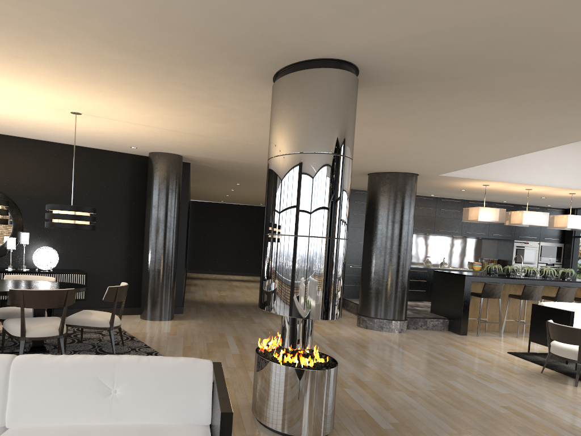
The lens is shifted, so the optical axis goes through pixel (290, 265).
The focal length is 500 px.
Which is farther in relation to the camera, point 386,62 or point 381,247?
point 381,247

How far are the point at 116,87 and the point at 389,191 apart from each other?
204 inches

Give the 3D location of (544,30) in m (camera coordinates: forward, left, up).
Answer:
(2.86, -1.45, 1.34)

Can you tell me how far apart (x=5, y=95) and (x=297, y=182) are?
3.53 m

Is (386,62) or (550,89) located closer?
(386,62)

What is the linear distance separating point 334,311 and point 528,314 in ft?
24.4

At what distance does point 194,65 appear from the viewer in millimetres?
3827

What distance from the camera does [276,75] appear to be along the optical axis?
3915mm

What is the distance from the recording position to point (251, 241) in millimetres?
19341

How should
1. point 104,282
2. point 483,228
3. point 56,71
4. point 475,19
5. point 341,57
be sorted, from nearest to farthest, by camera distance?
point 475,19 → point 341,57 → point 56,71 → point 104,282 → point 483,228

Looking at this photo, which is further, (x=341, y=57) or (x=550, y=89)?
(x=550, y=89)

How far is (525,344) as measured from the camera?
834cm

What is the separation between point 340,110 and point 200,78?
134cm

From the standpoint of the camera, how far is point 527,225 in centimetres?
978

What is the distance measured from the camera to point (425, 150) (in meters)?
6.48

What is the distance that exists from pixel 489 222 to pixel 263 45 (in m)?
7.47

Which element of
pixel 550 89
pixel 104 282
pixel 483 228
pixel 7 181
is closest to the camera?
pixel 550 89

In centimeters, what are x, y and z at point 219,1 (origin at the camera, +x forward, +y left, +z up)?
(277, 39, 146)

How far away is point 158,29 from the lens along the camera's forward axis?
3207 mm

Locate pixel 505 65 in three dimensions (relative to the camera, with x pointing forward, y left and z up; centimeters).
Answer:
(341, -146, 137)

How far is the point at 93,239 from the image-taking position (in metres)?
8.19

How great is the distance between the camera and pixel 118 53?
12.1 feet

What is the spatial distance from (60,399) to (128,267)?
6388mm
